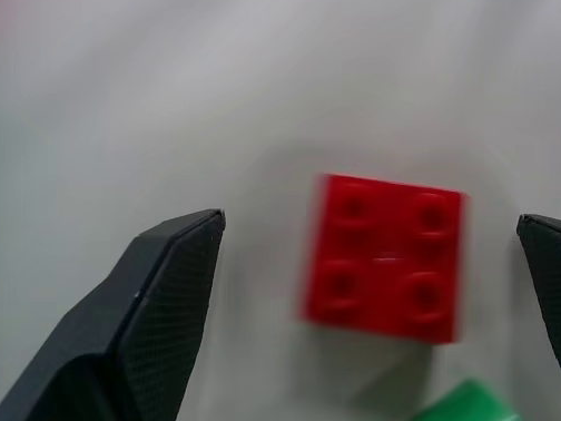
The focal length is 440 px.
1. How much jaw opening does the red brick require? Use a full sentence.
The estimated width of the red brick is 3.1 centimeters.
